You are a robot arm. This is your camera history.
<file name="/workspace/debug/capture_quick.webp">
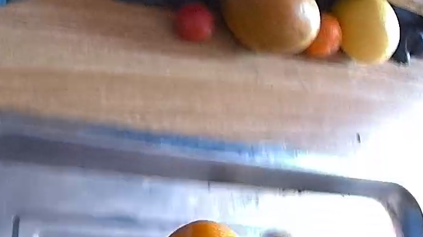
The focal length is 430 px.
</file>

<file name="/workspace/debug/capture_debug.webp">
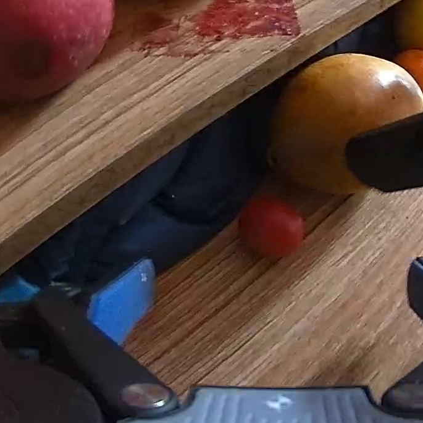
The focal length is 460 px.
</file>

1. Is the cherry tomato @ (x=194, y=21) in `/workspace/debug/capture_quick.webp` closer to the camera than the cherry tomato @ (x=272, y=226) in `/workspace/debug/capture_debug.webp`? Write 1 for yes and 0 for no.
0
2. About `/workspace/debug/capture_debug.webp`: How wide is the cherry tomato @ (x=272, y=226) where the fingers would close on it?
0.026 meters.
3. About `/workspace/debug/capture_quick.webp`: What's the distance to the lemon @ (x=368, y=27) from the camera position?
0.299 meters.
